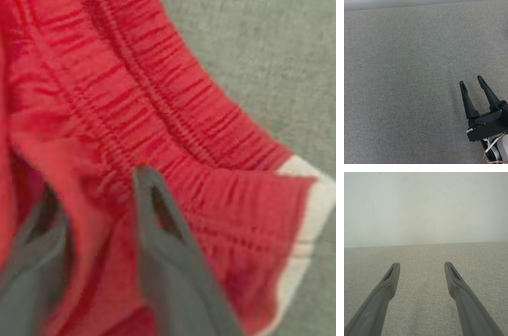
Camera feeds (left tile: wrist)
[request] How far off is the spot at pixel <239, 41> from whoever took this picture (cm)?
[reply] 12.9
[request] How far off is the spot at pixel <331, 92> from whoever took this picture (cm)?
[reply] 12.6
[request] How far off is the spot at pixel <252, 54> from whoever took this picture (cm)?
[reply] 12.8
